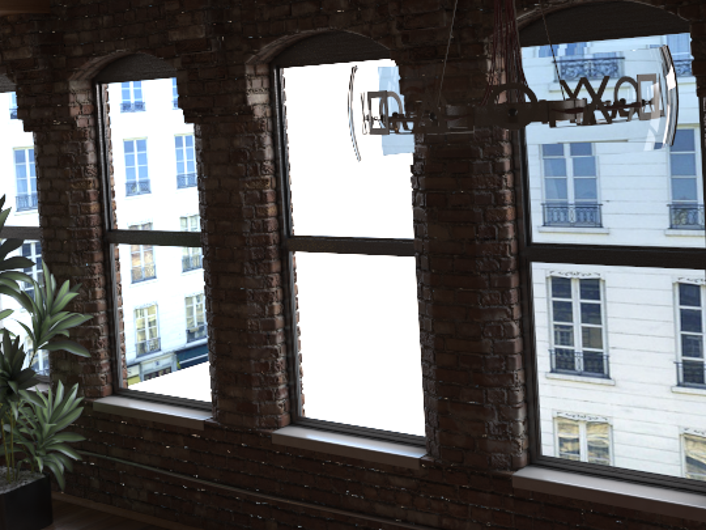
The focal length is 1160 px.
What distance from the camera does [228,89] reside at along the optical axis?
621 cm

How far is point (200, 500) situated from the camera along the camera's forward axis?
6850mm

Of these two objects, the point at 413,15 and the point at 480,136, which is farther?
the point at 413,15

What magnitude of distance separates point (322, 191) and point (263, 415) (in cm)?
129

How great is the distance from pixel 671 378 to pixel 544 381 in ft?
2.02

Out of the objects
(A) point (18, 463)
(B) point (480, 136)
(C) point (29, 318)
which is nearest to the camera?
(B) point (480, 136)

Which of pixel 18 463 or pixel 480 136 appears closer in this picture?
pixel 480 136

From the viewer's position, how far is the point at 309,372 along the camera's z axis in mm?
6446

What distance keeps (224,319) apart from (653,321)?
242cm

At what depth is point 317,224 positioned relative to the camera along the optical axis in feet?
20.6

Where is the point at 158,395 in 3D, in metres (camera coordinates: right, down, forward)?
(-1.19, 0.80, 7.18)

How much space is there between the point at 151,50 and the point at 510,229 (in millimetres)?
2406

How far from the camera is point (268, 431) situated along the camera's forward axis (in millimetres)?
6471

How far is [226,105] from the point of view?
20.5ft

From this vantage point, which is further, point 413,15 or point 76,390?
point 76,390

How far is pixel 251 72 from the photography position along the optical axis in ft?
20.2

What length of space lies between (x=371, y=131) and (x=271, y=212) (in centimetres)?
365

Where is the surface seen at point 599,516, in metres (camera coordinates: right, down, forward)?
(1.08, 1.10, 5.34)

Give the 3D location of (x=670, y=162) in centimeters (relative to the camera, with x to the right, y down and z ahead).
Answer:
(137, -45, 508)

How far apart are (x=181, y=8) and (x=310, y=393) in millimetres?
2213

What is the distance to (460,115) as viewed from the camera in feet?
8.36

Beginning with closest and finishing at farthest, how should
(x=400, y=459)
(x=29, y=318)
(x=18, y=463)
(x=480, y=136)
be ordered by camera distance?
(x=480, y=136) → (x=400, y=459) → (x=18, y=463) → (x=29, y=318)

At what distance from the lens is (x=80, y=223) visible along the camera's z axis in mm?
7217
